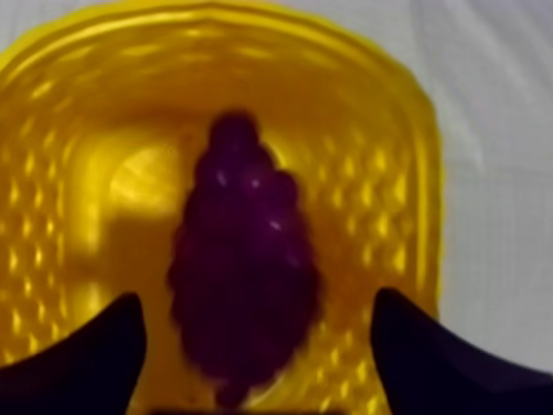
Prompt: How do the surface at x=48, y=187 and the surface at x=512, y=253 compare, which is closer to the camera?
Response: surface at x=48, y=187

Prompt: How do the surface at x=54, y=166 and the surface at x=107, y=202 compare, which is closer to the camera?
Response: surface at x=54, y=166

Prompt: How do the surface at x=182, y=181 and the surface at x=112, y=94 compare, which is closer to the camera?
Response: surface at x=112, y=94

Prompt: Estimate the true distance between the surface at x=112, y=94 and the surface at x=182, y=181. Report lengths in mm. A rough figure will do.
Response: 60

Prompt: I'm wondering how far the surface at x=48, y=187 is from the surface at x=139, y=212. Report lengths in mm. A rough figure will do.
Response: 52

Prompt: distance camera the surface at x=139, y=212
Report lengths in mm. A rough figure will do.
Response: 212

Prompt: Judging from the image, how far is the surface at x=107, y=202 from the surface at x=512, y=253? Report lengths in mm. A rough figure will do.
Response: 269

